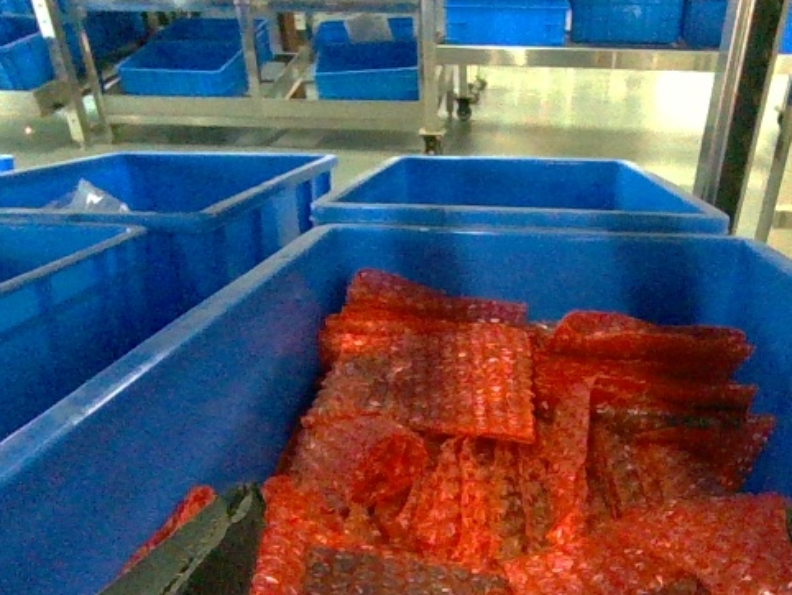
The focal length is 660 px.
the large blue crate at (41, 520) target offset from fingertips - 14.6 centimeters to the left / 8.3 centimeters down / 7.7 centimeters forward.
